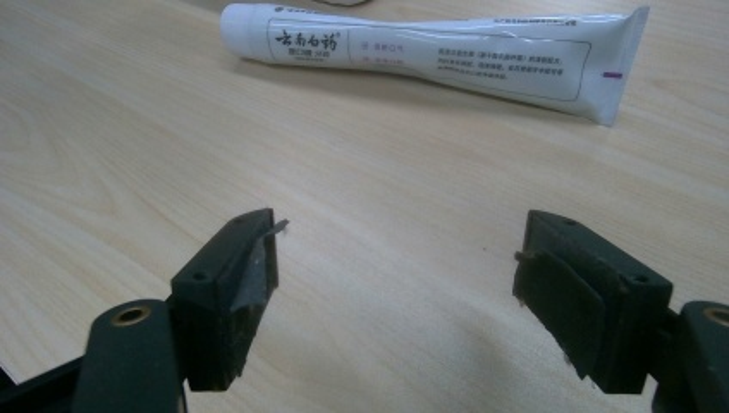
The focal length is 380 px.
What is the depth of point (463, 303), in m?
0.131
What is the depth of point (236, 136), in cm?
18.3
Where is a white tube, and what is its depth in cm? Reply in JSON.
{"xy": [551, 62], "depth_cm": 15.9}
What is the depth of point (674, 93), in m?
0.177
